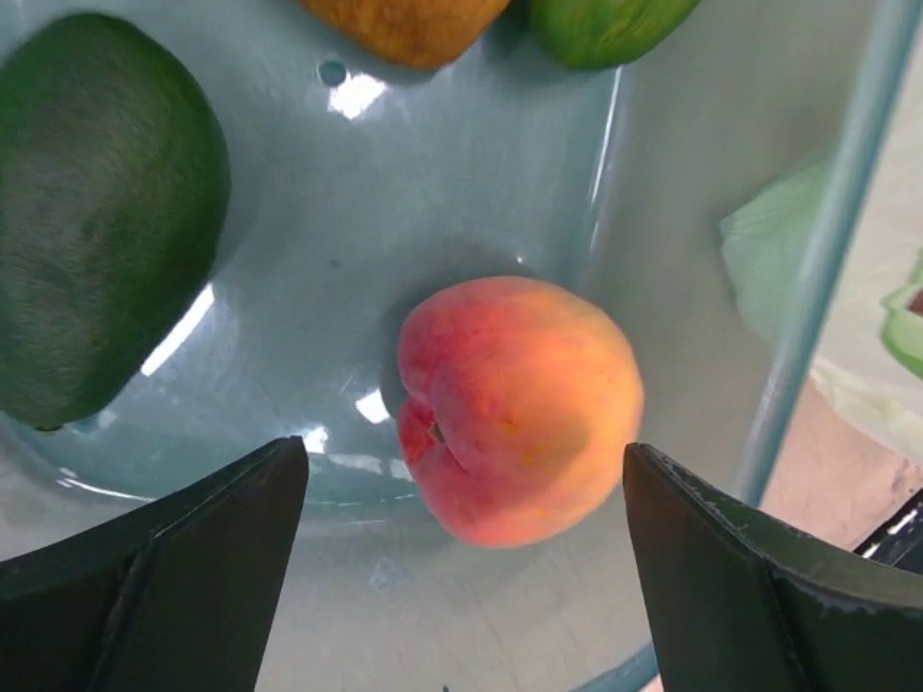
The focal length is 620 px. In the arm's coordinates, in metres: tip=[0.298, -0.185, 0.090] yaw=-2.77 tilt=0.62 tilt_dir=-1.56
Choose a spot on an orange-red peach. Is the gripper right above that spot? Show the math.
Orange-red peach: at (519, 411)
Going straight down, the gripper lands at: (450, 429)
Gap right in the image ≈ 0.016 m
Gap up in the image ≈ 0.008 m
Image right, in the arm's axes = (cos(yaw), sin(yaw)) = (cos(-2.77), sin(-2.77)) = (-0.932, -0.363)
Image up, in the arm's axes = (-sin(yaw), cos(yaw)) = (0.363, -0.932)
Move = gap right × image right + gap up × image up = 0.016 × (-0.932, -0.363) + 0.008 × (0.363, -0.932) = (-0.012, -0.013) m
Goal = tip + move = (0.298, -0.185) + (-0.012, -0.013) = (0.286, -0.198) m
Distance to move = √((-0.012)² + (-0.013)²) = 0.018 m
Lined up (within 0.02 m)? 0.018 < 0.02, so yes
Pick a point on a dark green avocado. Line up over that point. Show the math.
Dark green avocado: at (84, 216)
Going straight down, the gripper lands at: (450, 429)
Gap right in the image ≈ -0.078 m
Gap up in the image ≈ 0.055 m
Image right, in the arm's axes = (cos(yaw), sin(yaw)) = (cos(-2.77), sin(-2.77)) = (-0.932, -0.363)
Image up, in the arm's axes = (-sin(yaw), cos(yaw)) = (0.363, -0.932)
Move = gap right × image right + gap up × image up = -0.078 × (-0.932, -0.363) + 0.055 × (0.363, -0.932) = (0.093, -0.023) m
Goal = tip + move = (0.298, -0.185) + (0.093, -0.023) = (0.391, -0.208) m
Distance to move = √(0.093² + (-0.023)²) = 0.096 m
Lined up before moving (within 0.02 m)? 0.096 ≥ 0.02, so no
